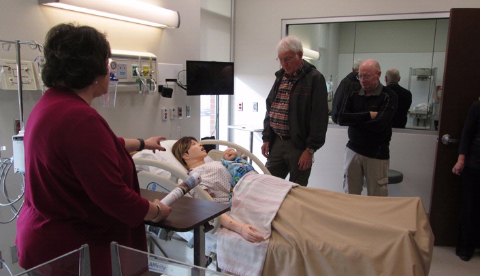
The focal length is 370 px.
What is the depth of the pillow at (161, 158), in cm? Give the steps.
Endpoints: (132, 156), (177, 140)
Physical size ≈ 32.0 cm
Size in the image = sqrt((177 - 132)^2 + (156 - 140)^2) = 48 px
Depth = focal length * physical size / size in the image = 370 * 32.0 / 48 = 246.7 cm
